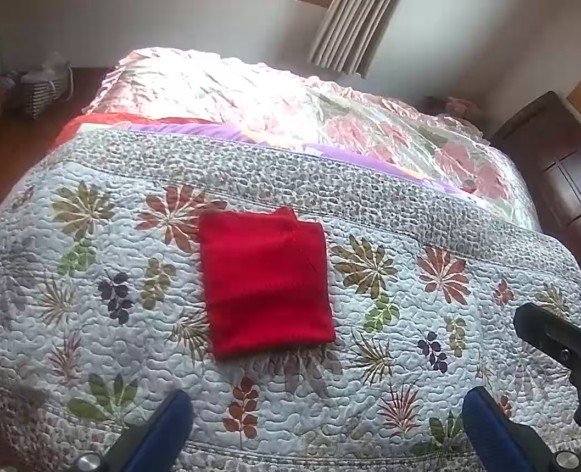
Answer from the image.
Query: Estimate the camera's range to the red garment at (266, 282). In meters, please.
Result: 0.562 meters
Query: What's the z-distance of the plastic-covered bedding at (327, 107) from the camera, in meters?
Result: 1.423 meters
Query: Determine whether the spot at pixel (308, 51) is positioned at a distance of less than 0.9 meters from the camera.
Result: no
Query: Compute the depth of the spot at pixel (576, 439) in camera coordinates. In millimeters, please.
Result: 477 millimeters
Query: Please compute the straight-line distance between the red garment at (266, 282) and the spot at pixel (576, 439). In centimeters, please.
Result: 83.5 centimeters
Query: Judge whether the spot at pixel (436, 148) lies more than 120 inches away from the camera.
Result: no
